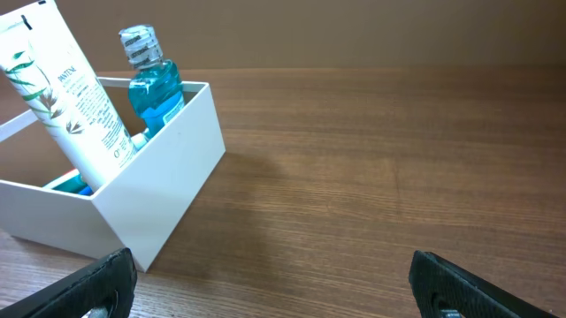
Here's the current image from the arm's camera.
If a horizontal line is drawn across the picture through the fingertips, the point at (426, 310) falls below it.
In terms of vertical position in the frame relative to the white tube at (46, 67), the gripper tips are further down.
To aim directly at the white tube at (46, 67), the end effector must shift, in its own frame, up.
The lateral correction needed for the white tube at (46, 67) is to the left.
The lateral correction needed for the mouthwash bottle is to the left.
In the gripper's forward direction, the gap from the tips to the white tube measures 11.5 centimeters.
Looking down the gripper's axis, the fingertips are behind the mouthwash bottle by 21.0 centimeters.
